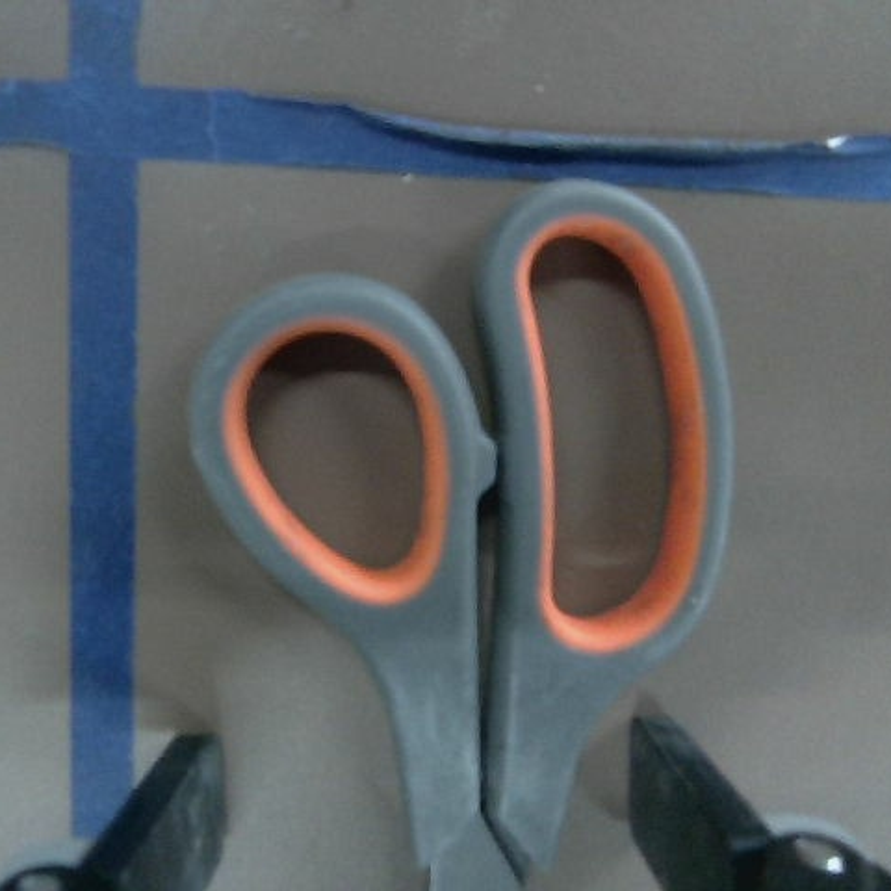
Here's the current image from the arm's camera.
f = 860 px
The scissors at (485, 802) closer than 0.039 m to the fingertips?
yes
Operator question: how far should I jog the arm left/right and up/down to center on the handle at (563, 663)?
0.020 m to the right, 0.027 m up
